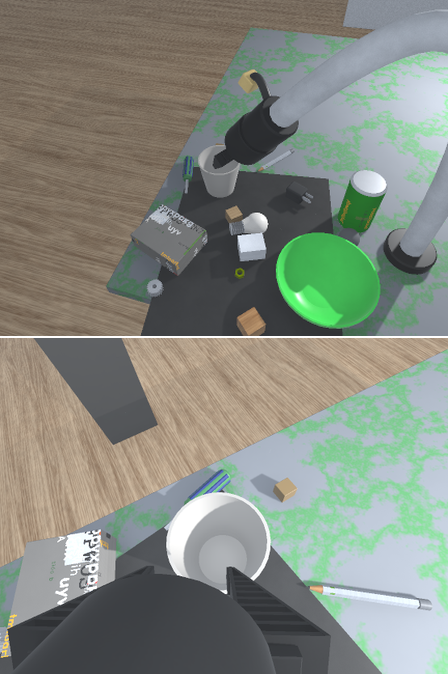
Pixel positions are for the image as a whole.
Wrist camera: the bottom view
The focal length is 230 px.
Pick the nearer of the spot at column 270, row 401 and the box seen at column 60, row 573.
the box seen at column 60, row 573
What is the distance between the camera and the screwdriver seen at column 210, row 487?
around 29.9 centimetres
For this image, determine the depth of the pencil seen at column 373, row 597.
around 24.8 centimetres
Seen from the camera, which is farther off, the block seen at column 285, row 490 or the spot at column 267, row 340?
the spot at column 267, row 340
